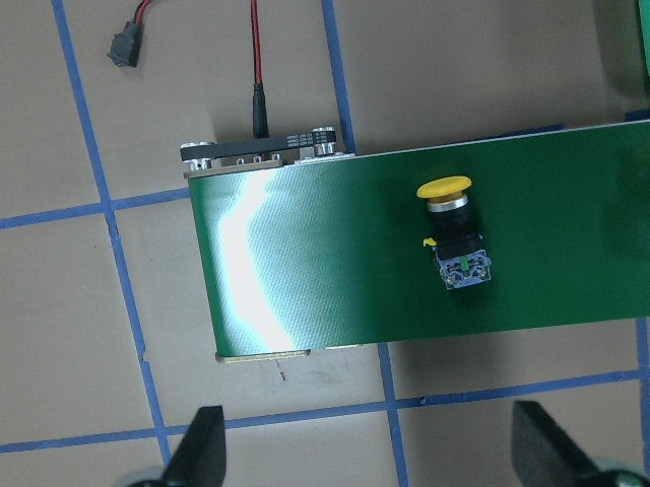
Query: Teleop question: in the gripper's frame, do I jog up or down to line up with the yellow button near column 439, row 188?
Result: up
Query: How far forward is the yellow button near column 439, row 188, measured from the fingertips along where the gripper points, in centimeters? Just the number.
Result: 20.0
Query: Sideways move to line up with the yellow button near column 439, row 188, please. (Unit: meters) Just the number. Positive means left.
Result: -0.069
